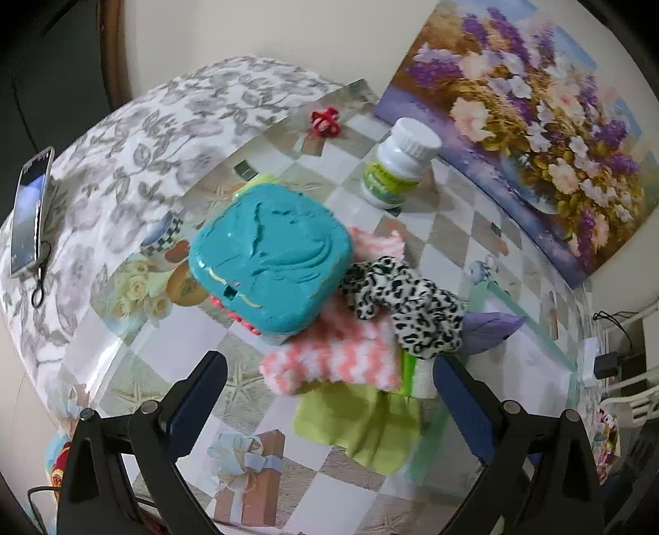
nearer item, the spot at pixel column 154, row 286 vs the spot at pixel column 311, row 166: The spot at pixel column 154, row 286.
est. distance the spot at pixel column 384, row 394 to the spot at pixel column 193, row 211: 246 mm.
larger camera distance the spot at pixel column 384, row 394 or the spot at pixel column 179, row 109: The spot at pixel column 179, row 109.
